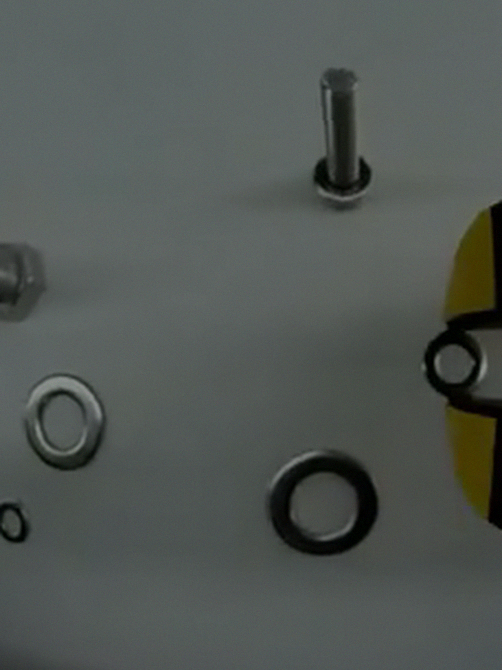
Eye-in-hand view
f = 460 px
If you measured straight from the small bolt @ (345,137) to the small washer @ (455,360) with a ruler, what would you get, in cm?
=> Approx. 7.1 centimetres.
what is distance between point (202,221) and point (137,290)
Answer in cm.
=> Approx. 3.4 centimetres.
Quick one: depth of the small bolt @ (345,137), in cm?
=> Approx. 11.8 centimetres.
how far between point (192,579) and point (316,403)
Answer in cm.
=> Approx. 7.6 centimetres.
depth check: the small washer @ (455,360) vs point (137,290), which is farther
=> Point (137,290).
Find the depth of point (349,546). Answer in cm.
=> Approx. 13.8 centimetres.
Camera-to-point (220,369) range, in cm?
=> Approx. 15.4 centimetres.
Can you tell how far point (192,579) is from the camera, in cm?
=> Approx. 14.7 centimetres.
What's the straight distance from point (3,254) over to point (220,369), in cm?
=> Approx. 9.3 centimetres.
